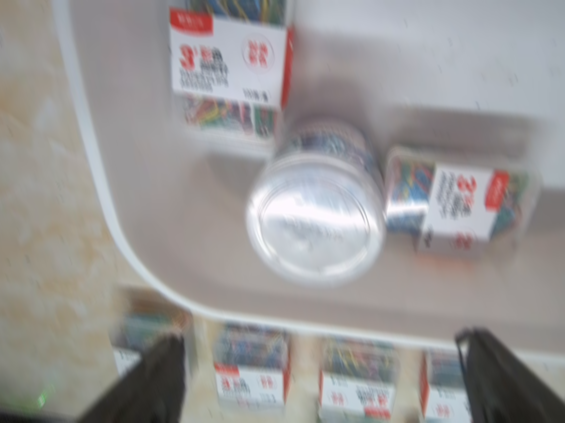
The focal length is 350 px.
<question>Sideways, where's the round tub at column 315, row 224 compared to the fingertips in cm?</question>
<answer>Left 0.3 cm</answer>
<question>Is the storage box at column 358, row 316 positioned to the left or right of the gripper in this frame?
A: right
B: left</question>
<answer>A: right</answer>
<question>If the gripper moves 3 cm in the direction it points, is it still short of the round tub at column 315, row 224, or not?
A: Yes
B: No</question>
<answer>A: Yes</answer>
